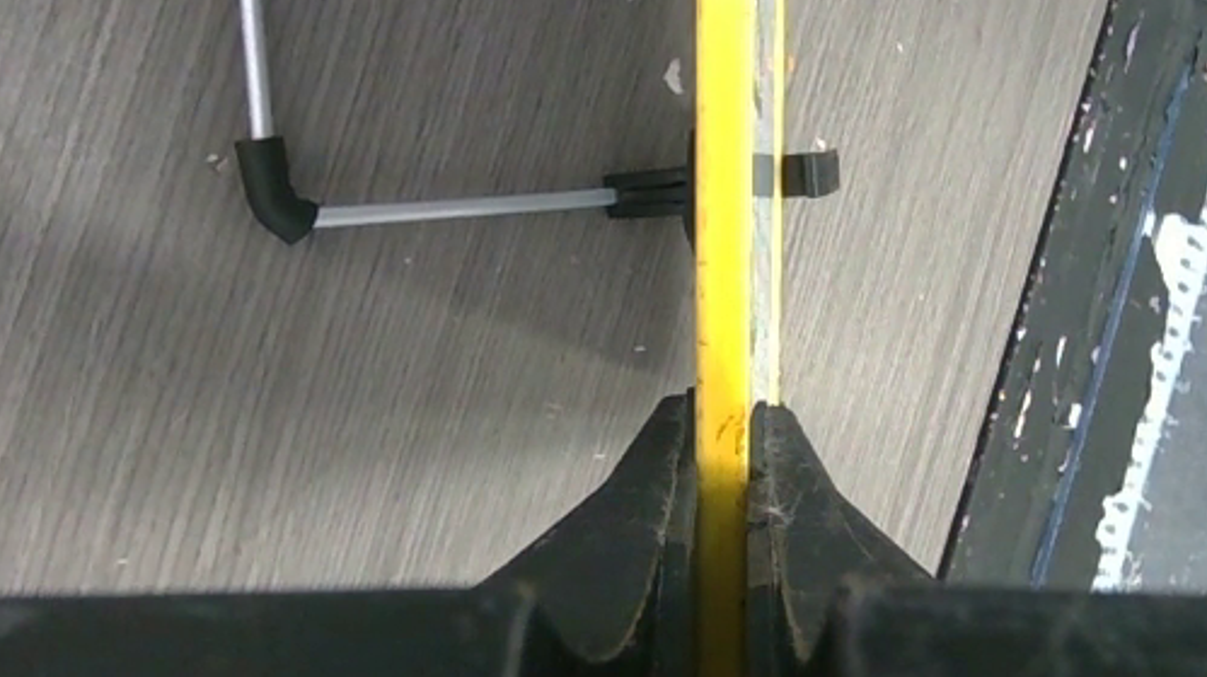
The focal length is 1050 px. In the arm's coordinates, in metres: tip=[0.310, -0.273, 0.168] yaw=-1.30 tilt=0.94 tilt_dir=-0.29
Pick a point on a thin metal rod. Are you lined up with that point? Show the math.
Thin metal rod: pixel (255, 83)
Spot straight below the gripper: (378, 307)
Gap right in the image ≈ -0.028 m
Gap up in the image ≈ 0.056 m
Image right, in the arm's axes = (cos(yaw), sin(yaw)) = (cos(-1.30), sin(-1.30)) = (0.267, -0.964)
Image up, in the arm's axes = (-sin(yaw), cos(yaw)) = (0.964, 0.267)
Move = gap right * image right + gap up * image up = -0.028 * (0.267, -0.964) + 0.056 * (0.964, 0.267) = (0.047, 0.042) m
New position = tip + move = (0.310, -0.273) + (0.047, 0.042) = (0.357, -0.231) m
Length of the move = sqrt(0.047^2 + 0.042^2) = 0.063 m
Lined up (within 0.02 m)? 0.063 >= 0.02, so no
